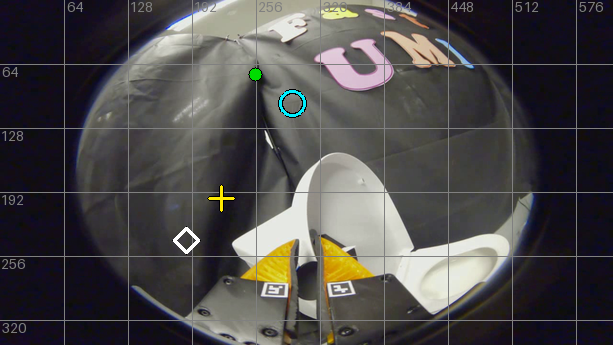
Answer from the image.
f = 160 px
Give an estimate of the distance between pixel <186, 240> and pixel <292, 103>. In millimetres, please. 652 mm
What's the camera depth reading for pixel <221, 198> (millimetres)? 360 mm
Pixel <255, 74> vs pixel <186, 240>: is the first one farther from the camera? yes
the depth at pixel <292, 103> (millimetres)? 580 mm
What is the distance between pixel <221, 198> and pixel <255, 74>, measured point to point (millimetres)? 615 mm
